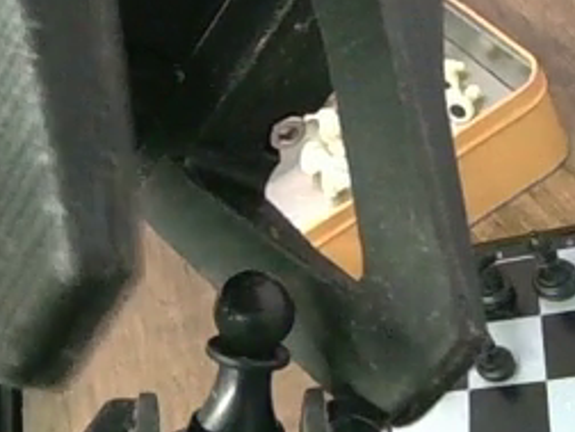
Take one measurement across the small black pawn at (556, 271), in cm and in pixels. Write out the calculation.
Real size ≈ 2.5 cm
Edge pixels: (553, 241), (559, 300)
Size in the image = √((559 − 553)² + (300 − 241)²) = 59 px
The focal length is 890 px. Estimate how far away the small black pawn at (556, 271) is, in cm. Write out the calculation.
Distance = focal length × real size / size in the image = 890 × 2.5 / 59 = 37.7 cm
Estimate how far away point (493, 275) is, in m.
0.399
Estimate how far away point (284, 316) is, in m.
0.090
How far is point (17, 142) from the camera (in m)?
0.072
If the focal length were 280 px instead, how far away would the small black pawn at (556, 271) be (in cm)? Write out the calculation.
Distance = focal length × real size / size in the image = 280 × 2.5 / 59 = 11.9 cm
